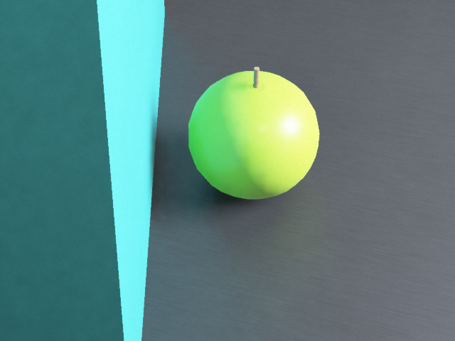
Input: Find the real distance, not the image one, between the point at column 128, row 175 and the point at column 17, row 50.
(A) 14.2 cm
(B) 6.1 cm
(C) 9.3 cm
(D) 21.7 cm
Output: C
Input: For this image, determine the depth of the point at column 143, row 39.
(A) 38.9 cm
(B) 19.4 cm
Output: A
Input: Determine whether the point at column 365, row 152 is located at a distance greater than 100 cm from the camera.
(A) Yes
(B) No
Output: B
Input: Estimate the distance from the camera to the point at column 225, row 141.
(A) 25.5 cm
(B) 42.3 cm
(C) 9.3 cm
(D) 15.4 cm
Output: B
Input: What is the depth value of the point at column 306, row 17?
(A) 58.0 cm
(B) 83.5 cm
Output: A
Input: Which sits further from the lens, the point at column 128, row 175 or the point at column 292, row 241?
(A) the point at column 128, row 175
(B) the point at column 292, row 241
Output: B
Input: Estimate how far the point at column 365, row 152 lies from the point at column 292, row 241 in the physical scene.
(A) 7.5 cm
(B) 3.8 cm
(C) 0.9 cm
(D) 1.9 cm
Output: A
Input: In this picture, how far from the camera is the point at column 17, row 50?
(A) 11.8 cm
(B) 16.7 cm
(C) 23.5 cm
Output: C
